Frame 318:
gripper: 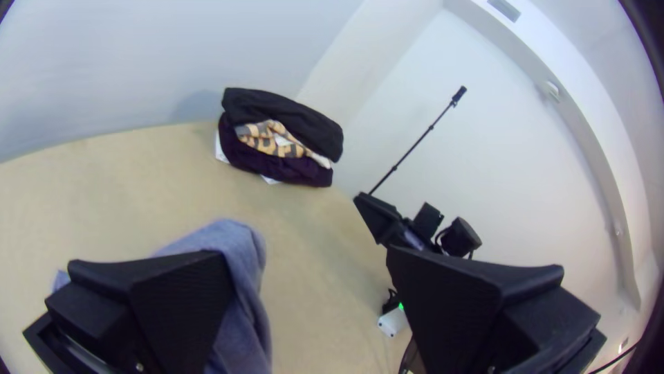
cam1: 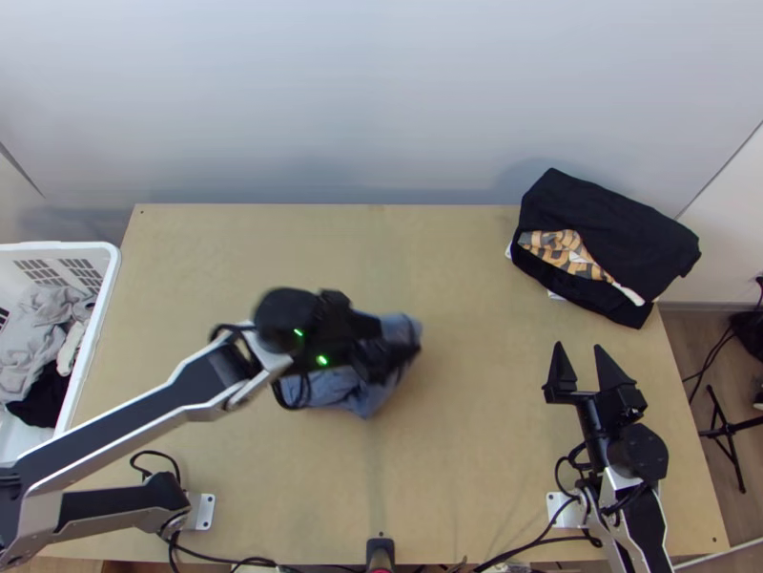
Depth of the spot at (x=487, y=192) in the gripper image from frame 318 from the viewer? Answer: 1.50m
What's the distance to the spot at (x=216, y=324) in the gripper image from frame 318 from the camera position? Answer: 0.07m
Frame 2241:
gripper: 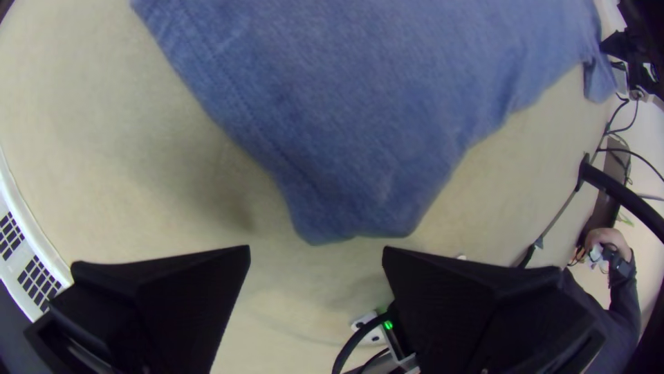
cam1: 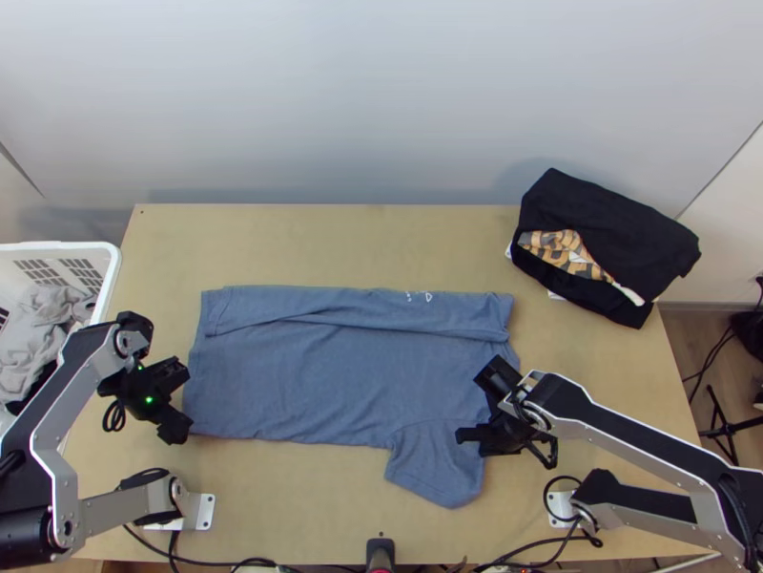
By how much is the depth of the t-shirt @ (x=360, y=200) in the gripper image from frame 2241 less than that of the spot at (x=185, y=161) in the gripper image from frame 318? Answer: 0.32m
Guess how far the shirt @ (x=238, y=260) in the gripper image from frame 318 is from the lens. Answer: 0.09m
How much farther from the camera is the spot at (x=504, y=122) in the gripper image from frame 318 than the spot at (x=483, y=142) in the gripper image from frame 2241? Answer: 1.18m
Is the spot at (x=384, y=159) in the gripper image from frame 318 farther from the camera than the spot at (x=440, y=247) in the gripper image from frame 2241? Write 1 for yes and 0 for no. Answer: 1
